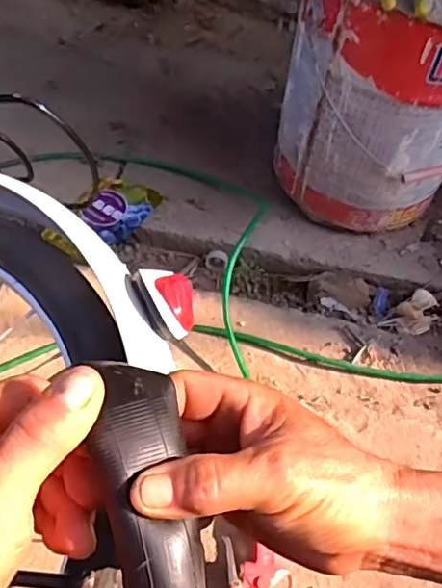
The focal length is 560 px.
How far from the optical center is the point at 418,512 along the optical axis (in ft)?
0.801

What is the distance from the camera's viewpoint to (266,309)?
2.671 feet

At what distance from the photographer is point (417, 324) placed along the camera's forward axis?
800 mm

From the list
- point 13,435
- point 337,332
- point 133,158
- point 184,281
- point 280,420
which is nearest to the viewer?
point 13,435

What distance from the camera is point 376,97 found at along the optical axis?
69.7cm

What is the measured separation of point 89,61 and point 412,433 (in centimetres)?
90.9

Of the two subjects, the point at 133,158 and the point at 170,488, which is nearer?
the point at 170,488

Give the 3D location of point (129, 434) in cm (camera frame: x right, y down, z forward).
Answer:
(-4.0, 6.1, 24.0)

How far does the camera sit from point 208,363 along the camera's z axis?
0.758 meters

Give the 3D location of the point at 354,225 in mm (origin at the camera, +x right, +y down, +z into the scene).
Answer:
(206, -103, 870)

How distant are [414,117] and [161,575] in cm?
63.9

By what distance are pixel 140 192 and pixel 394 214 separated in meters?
0.399

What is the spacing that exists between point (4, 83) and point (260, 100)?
1.556 feet

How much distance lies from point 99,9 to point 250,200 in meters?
0.609

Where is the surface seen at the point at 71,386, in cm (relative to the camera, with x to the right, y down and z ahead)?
(-5.9, 3.7, 22.2)

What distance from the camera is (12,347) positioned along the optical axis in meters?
0.761

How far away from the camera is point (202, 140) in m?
0.991

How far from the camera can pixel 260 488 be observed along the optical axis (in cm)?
22.4

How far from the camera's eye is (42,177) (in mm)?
946

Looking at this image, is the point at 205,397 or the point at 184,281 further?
the point at 184,281

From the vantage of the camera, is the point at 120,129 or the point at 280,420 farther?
the point at 120,129

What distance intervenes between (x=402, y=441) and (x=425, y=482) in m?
0.463

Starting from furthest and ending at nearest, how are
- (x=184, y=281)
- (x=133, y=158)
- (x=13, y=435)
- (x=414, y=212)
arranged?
(x=133, y=158)
(x=414, y=212)
(x=184, y=281)
(x=13, y=435)
